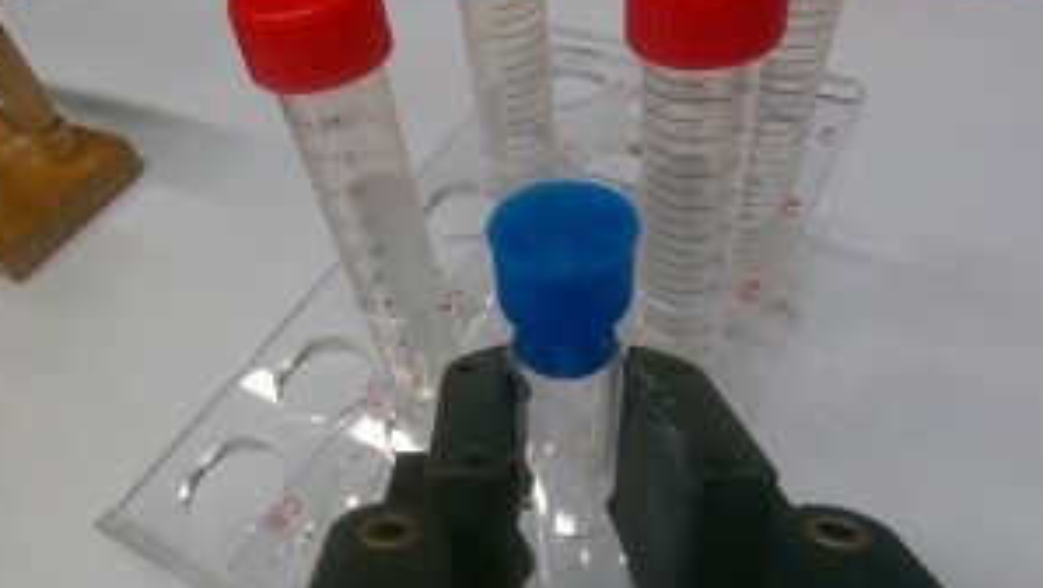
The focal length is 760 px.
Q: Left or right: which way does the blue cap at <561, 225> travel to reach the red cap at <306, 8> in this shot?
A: left
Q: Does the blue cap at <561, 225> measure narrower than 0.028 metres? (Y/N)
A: Y
